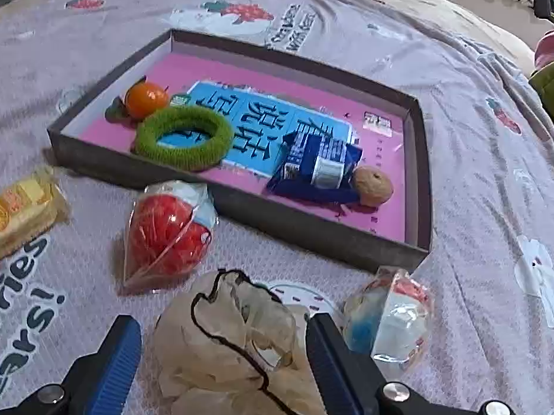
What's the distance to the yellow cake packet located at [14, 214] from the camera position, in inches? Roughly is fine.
8
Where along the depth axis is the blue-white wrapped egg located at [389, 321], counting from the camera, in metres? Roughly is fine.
0.16
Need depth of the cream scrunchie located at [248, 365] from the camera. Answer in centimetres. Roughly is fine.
13
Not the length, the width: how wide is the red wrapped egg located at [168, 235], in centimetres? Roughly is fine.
5
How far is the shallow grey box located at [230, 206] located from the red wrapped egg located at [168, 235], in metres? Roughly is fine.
0.07
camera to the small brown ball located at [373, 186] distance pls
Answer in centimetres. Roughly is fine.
26
